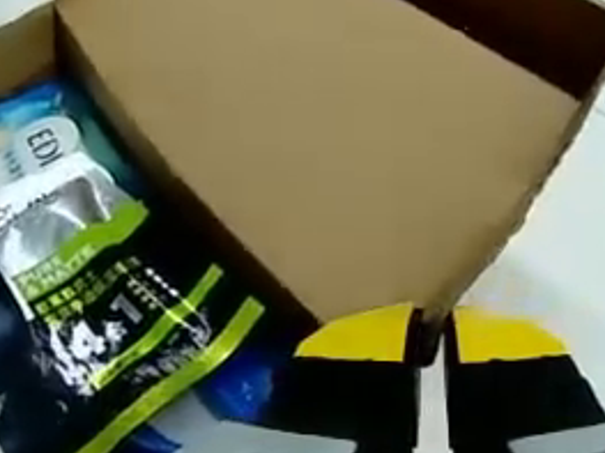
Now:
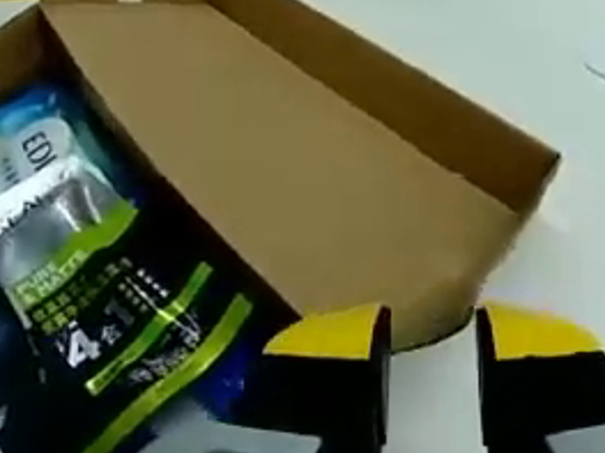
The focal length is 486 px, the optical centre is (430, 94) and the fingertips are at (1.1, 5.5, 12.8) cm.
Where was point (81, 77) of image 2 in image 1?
[92, 71]
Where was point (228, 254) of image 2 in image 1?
[241, 252]
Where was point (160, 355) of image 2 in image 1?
[168, 353]
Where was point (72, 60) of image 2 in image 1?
[83, 54]
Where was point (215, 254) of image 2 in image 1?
[224, 253]
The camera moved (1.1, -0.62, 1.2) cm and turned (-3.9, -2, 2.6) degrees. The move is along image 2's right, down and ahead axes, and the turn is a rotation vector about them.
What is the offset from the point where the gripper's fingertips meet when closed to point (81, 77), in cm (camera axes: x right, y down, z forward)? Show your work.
Match in image 1: (92, 71)
Lens distortion: too large to triangulate
Estimated depth: about 20.0 cm
Right of the camera: about -17.7 cm
Down from the camera: about -0.9 cm
From the fingertips = (right, down, depth) - fingertips = (-17.7, -0.9, 20.0) - (1.1, 5.5, 12.8) = (-18.8, -6.4, 7.2) cm
Is that point where the fingertips would close? no
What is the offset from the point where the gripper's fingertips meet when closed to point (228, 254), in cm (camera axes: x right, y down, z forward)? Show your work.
Match in image 1: (241, 252)
Lens distortion: too large to triangulate
Estimated depth: about 15.1 cm
Right of the camera: about -7.0 cm
Down from the camera: about 5.5 cm
From the fingertips = (right, down, depth) - fingertips = (-7.0, 5.5, 15.1) - (1.1, 5.5, 12.8) = (-8.1, 0.0, 2.3) cm
Is that point where the fingertips would close? no
